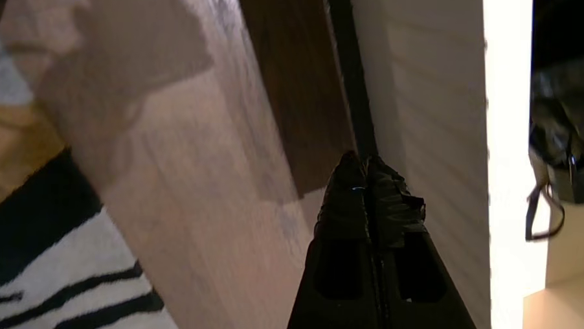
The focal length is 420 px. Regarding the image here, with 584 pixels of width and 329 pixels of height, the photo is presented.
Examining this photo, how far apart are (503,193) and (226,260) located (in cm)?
54.1

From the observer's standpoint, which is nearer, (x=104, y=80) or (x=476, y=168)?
(x=476, y=168)

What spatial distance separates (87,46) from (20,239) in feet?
0.891

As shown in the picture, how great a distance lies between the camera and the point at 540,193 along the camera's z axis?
0.331 metres

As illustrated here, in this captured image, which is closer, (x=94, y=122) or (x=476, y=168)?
(x=476, y=168)

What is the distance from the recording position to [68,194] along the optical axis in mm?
561

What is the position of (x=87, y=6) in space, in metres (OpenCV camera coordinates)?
(-0.224, -0.173, 0.489)

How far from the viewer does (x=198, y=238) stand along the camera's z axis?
0.627 m

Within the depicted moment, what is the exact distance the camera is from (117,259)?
0.610m

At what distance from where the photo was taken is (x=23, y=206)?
55.4 cm

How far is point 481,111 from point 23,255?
62.3 centimetres

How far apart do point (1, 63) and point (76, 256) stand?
26.0 cm

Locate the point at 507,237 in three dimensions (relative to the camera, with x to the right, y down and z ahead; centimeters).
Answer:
(9.4, 3.2, 17.4)

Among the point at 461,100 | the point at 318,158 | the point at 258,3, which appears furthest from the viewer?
the point at 318,158

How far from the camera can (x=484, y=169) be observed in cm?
15.9

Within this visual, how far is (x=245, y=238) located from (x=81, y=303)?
25.5 cm

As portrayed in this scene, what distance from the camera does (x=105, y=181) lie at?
56.6 cm

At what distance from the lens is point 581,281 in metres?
0.372

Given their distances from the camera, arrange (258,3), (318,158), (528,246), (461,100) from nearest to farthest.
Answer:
1. (461,100)
2. (528,246)
3. (258,3)
4. (318,158)

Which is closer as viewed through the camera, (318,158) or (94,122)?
(94,122)

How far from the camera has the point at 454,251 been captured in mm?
210

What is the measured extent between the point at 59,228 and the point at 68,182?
0.228ft

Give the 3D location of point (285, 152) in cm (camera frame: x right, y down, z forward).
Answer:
(-0.8, -1.6, 60.1)
